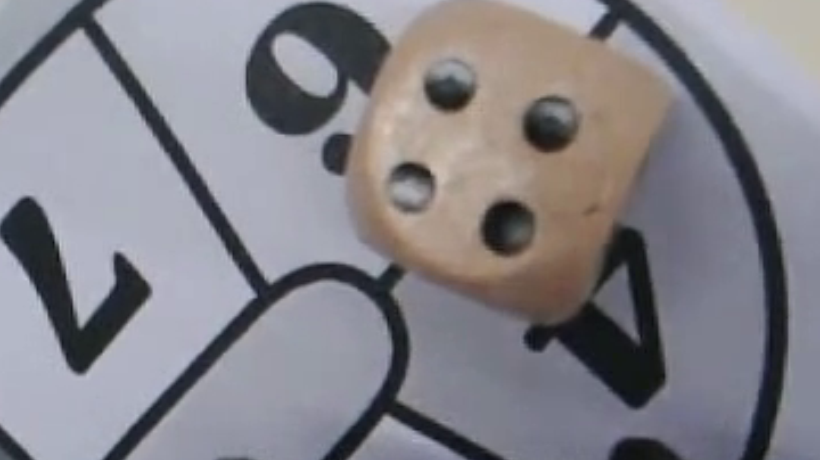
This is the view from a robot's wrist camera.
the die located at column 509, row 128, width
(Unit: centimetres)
Something like 2.9 cm.
